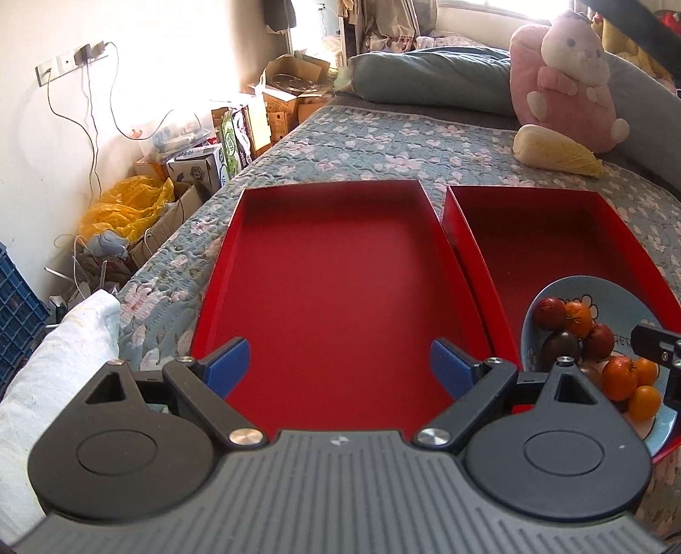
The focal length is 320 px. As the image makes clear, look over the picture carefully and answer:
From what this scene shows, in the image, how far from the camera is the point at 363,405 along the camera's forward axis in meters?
0.230

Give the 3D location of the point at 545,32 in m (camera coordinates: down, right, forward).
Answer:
(-0.583, 0.502, 0.495)

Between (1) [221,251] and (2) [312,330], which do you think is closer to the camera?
(2) [312,330]

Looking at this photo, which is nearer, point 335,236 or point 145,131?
point 335,236

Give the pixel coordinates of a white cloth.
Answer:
(55, 350)

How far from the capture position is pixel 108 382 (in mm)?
73

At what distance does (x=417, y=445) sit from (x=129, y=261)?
102.1 cm

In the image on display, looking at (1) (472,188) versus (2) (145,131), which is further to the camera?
(2) (145,131)

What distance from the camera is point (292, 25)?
1.739m

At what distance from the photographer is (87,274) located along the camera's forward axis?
0.842 m

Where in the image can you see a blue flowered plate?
[626,298]

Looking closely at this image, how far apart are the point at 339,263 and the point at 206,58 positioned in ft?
5.546

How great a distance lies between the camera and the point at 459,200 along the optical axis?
1.113 ft

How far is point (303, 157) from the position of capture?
1.803ft

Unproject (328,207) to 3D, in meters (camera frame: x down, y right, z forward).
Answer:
(-0.080, -0.017, 0.416)

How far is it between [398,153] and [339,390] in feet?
1.458

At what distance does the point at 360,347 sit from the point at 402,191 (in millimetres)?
228

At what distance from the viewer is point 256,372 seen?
0.254 metres

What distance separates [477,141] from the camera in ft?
1.936
